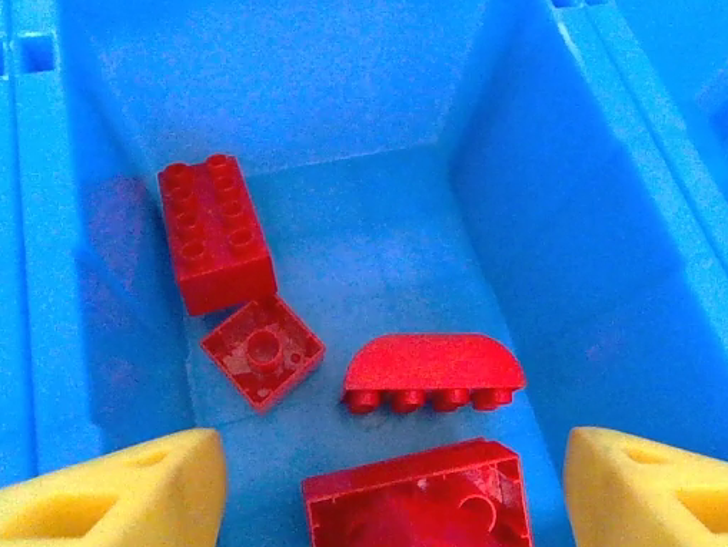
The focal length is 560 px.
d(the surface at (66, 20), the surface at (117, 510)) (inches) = 5
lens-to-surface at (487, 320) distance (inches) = 9
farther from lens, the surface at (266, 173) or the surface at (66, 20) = surface at (266, 173)
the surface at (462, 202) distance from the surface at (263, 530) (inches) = 6
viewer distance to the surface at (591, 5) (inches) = 6
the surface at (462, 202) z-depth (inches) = 10
